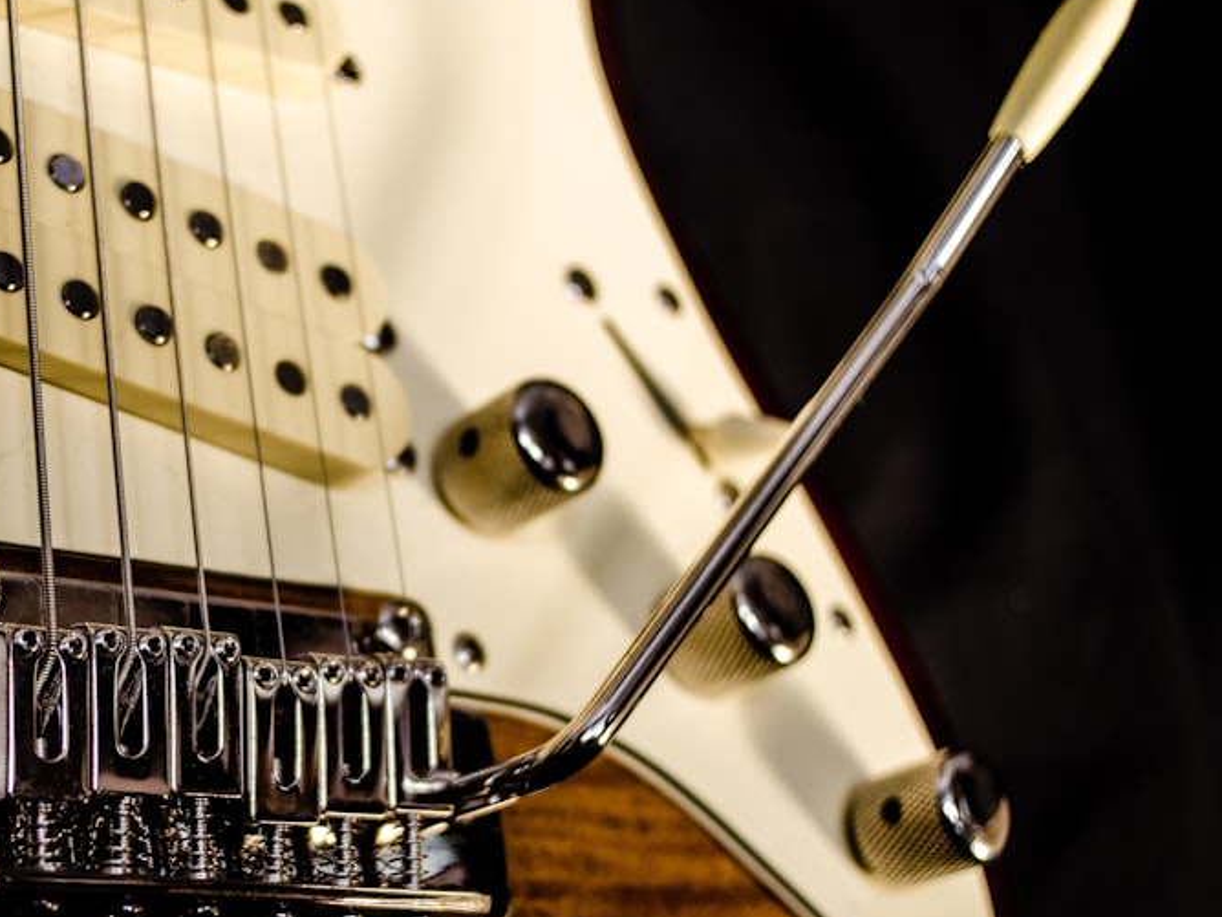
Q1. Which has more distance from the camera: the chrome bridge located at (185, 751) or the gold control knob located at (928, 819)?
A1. The gold control knob

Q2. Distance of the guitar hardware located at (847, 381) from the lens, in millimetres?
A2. 346 millimetres

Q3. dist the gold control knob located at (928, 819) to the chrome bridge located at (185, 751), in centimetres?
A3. 13 centimetres

